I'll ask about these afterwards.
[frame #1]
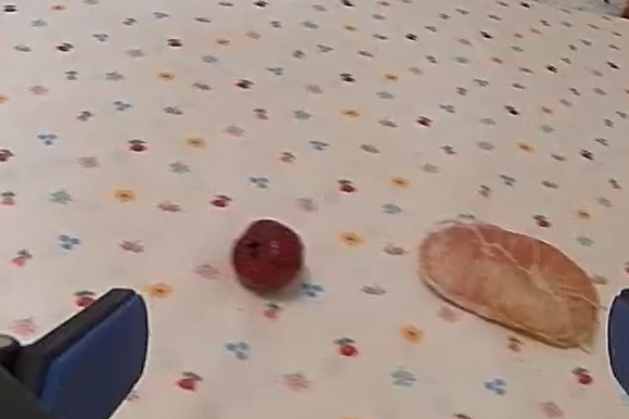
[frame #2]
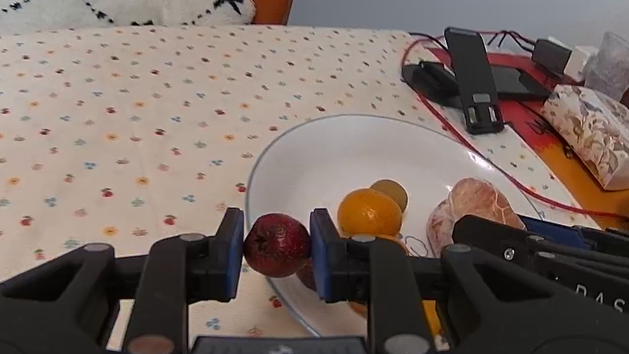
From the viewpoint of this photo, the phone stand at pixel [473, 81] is 43 centimeters away.
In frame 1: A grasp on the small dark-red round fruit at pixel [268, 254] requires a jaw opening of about 3 centimeters.
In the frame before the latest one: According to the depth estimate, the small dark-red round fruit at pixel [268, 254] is 27 centimeters from the camera.
